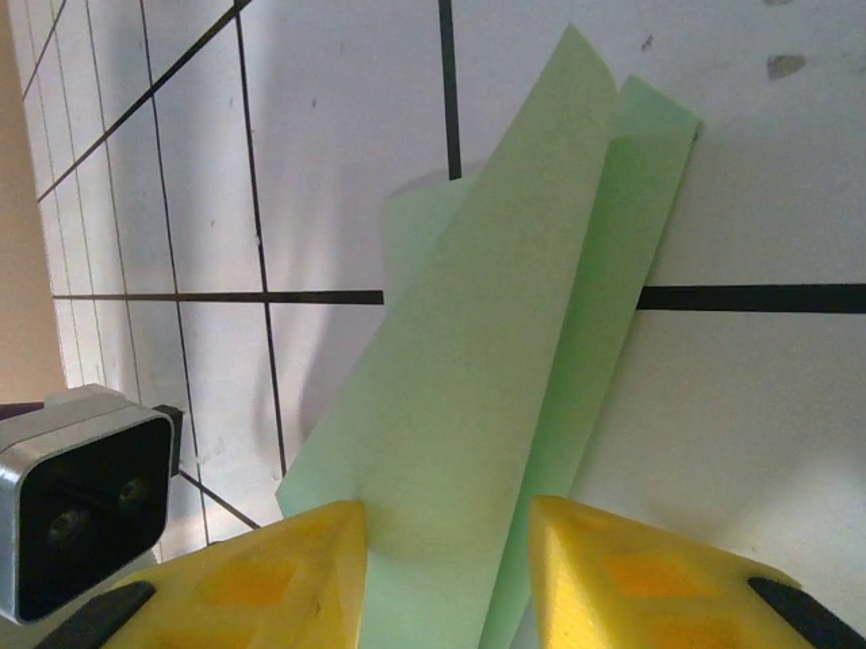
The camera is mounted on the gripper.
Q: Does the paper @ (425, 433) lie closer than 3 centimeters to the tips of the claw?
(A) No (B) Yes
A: B
